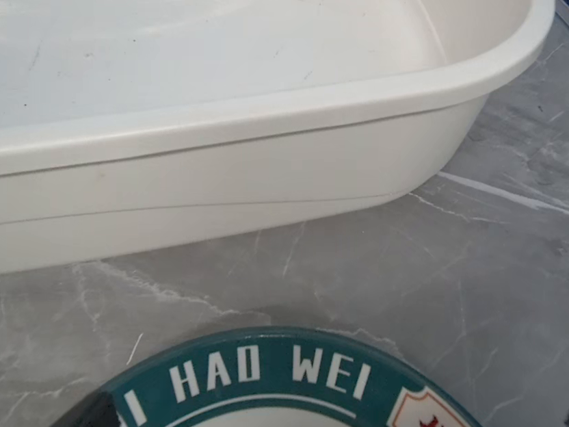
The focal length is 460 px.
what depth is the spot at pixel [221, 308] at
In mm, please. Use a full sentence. The spot at pixel [221, 308] has a depth from the camera of 202 mm.
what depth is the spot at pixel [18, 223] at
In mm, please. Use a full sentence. The spot at pixel [18, 223] has a depth from the camera of 165 mm.
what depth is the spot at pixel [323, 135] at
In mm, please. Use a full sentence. The spot at pixel [323, 135] has a depth from the camera of 146 mm.
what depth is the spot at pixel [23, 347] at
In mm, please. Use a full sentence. The spot at pixel [23, 347] has a depth from the camera of 200 mm.
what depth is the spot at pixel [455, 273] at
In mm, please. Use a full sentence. The spot at pixel [455, 273] has a depth from the camera of 199 mm.
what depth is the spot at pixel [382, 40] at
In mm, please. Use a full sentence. The spot at pixel [382, 40] has a depth from the camera of 286 mm.
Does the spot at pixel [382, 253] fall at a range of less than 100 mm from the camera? No
